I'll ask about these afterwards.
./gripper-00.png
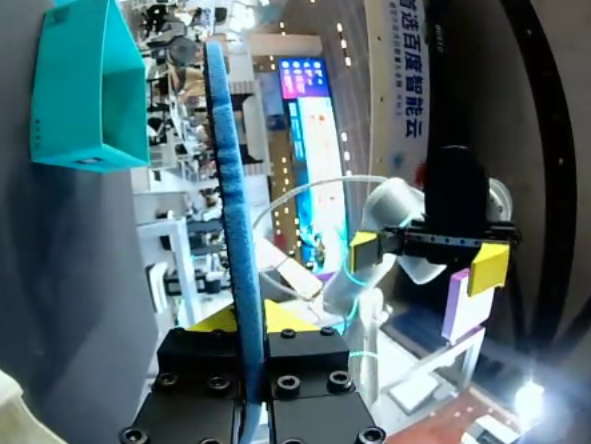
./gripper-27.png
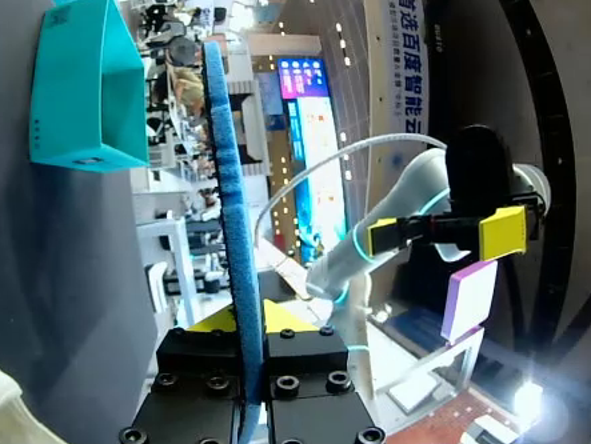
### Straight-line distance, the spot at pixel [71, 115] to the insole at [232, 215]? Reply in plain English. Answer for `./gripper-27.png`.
Measured in 3D, the distance from the spot at pixel [71, 115] to the insole at [232, 215] is 0.42 m.

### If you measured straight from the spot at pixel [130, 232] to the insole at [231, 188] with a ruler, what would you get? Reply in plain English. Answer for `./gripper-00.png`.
The segment joining the spot at pixel [130, 232] and the insole at [231, 188] has a length of 0.94 m.

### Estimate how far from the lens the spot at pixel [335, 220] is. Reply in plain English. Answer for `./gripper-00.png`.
The spot at pixel [335, 220] has a depth from the camera of 6.51 m.

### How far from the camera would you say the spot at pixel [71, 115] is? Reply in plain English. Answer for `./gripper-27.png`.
The estimated depth of the spot at pixel [71, 115] from the camera is 0.30 m.

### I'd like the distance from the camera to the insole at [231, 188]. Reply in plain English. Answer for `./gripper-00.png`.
The insole at [231, 188] lies at roughly 0.07 m from the camera.

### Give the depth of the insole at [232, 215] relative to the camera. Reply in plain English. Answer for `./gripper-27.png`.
Looking through the camera, the insole at [232, 215] is about 0.06 m away.

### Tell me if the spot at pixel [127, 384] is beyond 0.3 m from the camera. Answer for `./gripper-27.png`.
Yes

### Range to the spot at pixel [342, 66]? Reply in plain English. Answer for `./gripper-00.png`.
Seen from the camera, the spot at pixel [342, 66] lies at a depth of 5.57 m.

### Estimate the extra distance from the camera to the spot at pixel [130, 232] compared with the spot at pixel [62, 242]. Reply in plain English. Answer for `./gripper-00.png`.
The extra depth of the spot at pixel [130, 232] over the spot at pixel [62, 242] is 0.45 m.

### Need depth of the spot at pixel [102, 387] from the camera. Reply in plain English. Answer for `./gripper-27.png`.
Seen from the camera, the spot at pixel [102, 387] lies at a depth of 0.41 m.

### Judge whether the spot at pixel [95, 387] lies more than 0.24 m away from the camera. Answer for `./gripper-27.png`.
Yes

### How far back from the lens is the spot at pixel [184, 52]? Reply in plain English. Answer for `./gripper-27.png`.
Along the camera's viewing axis, the spot at pixel [184, 52] is 2.21 m out.

